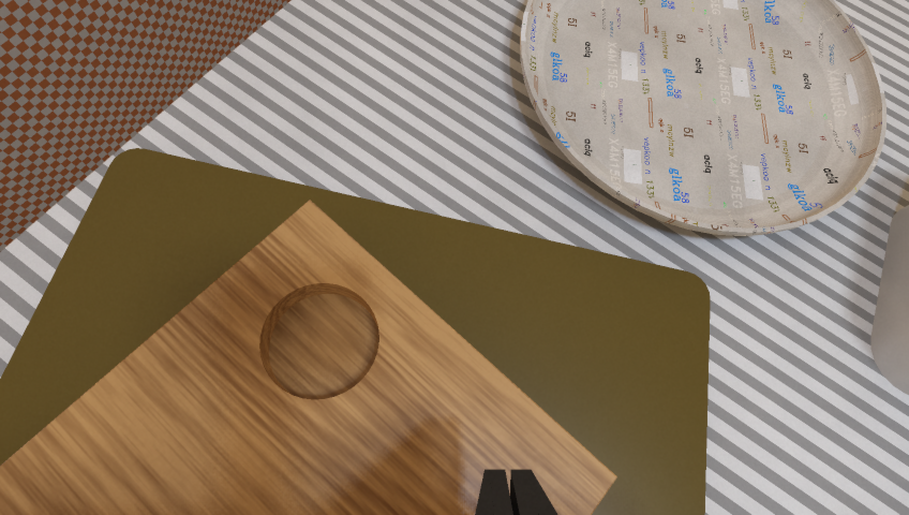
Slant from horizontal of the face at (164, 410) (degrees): 0
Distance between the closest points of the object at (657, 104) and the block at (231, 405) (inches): 3.5
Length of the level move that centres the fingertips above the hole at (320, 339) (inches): 2.7
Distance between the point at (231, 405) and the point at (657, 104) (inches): 8.9
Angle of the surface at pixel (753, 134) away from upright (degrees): 90
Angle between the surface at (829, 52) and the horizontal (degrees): 32
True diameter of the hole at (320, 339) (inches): 1.6
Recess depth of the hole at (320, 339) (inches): 0.5
